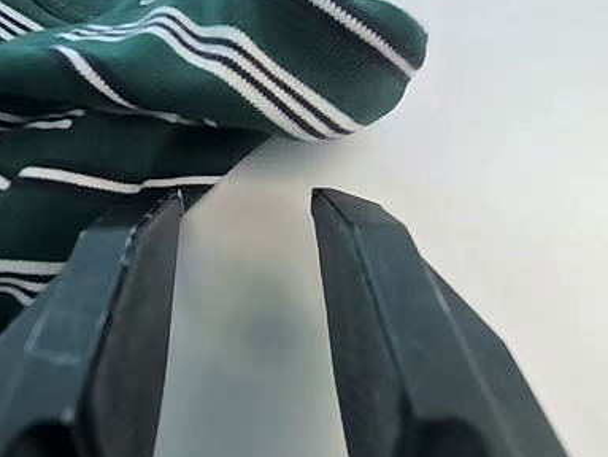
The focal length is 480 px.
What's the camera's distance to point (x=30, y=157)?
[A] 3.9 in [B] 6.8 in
[A]
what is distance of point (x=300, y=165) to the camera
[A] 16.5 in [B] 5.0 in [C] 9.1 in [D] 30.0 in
[B]
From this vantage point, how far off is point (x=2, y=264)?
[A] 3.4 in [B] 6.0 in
[A]
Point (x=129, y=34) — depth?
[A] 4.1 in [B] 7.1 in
[A]
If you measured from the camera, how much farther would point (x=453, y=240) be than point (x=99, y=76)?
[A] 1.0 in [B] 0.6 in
[A]
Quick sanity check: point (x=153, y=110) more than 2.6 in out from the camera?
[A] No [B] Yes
[B]
